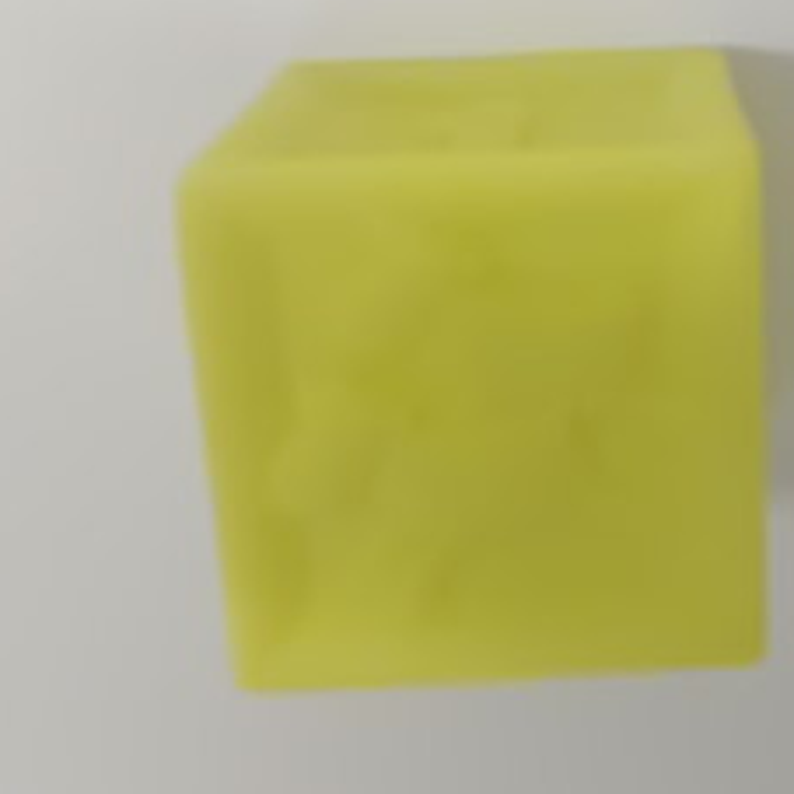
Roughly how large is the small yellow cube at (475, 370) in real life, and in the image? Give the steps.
Real size ≈ 6.8 cm
Edges: (463, 61), (488, 676)
Apparent size = √((488 − 463)² + (676 − 61)²) = 616 px
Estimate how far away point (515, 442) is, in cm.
16.7
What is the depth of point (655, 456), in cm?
16.7
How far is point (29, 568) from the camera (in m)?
0.23
